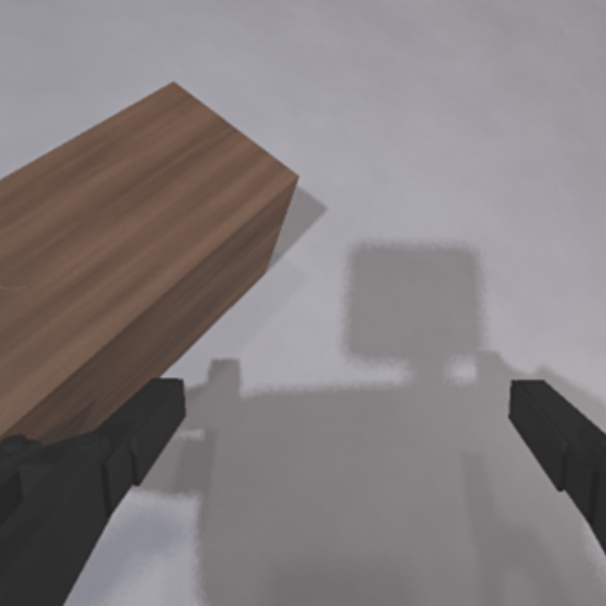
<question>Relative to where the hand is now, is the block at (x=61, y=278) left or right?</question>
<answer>Left</answer>
